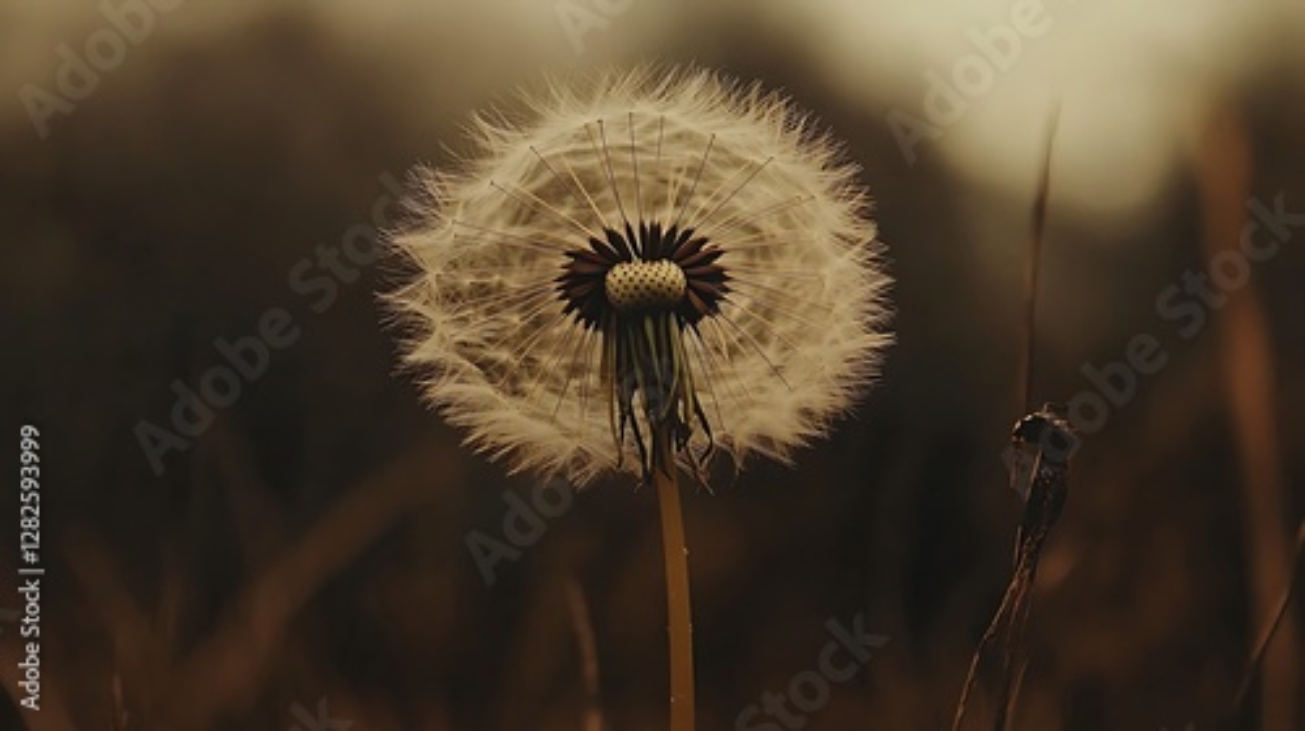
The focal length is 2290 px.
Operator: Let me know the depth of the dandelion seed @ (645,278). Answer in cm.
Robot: Around 21.8 cm.
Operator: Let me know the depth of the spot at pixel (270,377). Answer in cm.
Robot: Around 23.4 cm.
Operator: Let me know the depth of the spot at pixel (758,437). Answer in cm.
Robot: Around 23.2 cm.
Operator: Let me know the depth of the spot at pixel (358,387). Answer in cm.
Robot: Around 23.4 cm.
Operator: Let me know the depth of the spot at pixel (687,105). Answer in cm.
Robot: Around 23.1 cm.
